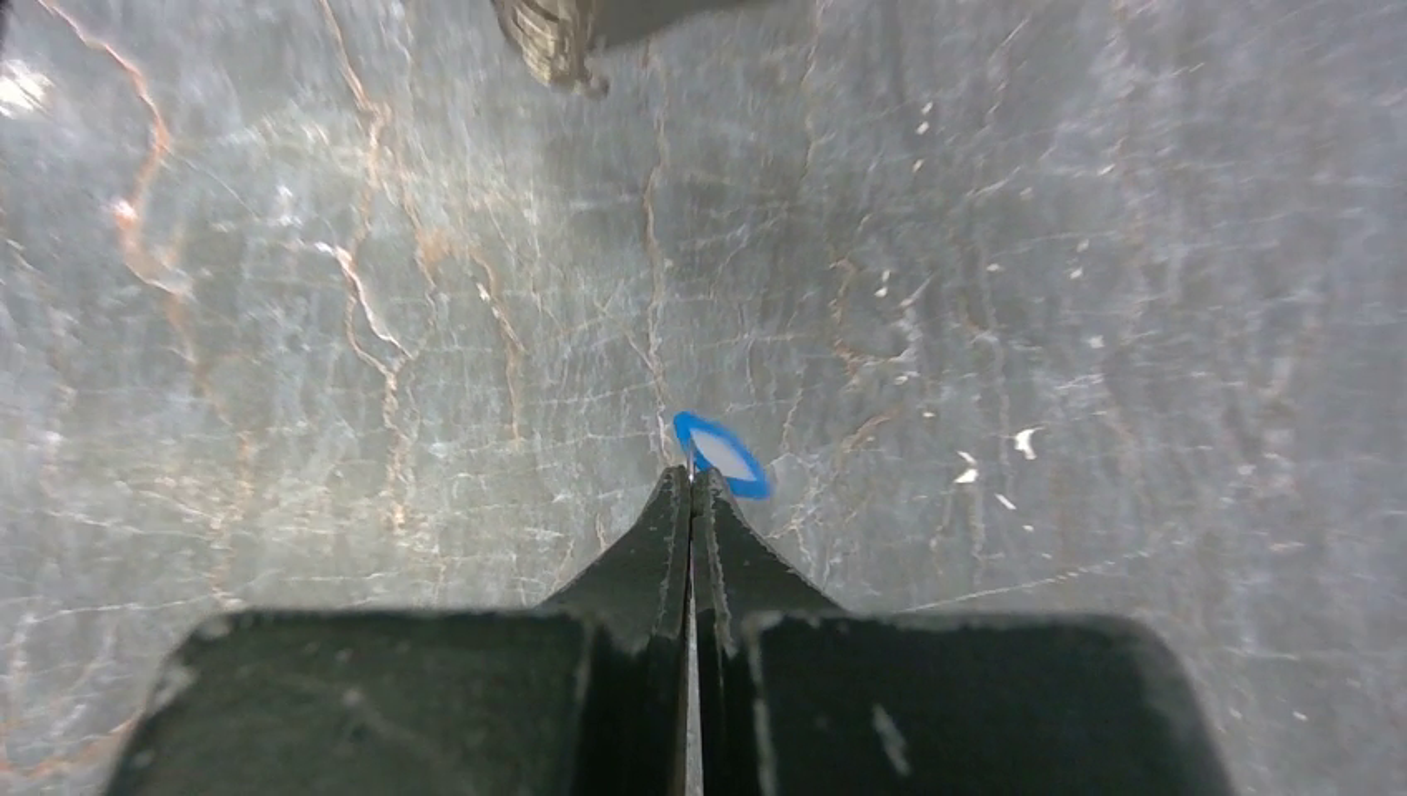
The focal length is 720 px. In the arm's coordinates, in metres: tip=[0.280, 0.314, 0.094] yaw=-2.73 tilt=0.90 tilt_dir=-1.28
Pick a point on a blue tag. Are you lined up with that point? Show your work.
Blue tag: at (715, 446)
Spot straight below the gripper: (653, 451)
Gap right in the picture ~ 0.021 m
Gap up in the picture ~ 0.002 m
Picture right, in the arm's axes = (cos(yaw), sin(yaw)) = (cos(-2.73), sin(-2.73)) = (-0.916, -0.400)
Picture up, in the arm's axes = (-sin(yaw), cos(yaw)) = (0.400, -0.916)
Move = gap right * picture right + gap up * picture up = 0.021 * (-0.916, -0.400) + 0.002 * (0.400, -0.916) = (-0.018, -0.010) m
Target = tip + move = (0.280, 0.314) + (-0.018, -0.010) = (0.262, 0.304) m
Distance to move = sqrt((-0.018)**2 + (-0.010)**2) = 0.021 m
Lined up (within 0.02 m)? 0.021 >= 0.02, so no
